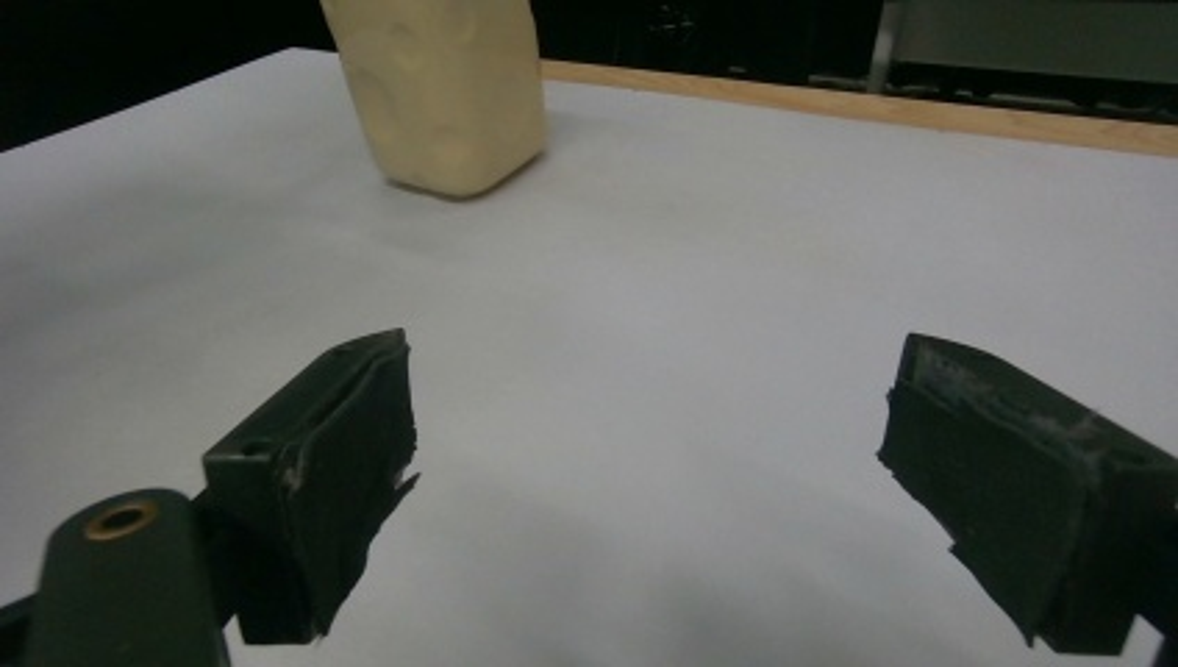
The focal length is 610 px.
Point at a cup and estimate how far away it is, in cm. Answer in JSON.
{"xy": [445, 95], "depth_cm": 28.5}
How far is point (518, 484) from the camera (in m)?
0.19
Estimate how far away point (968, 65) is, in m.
1.43
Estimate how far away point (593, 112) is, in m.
0.41
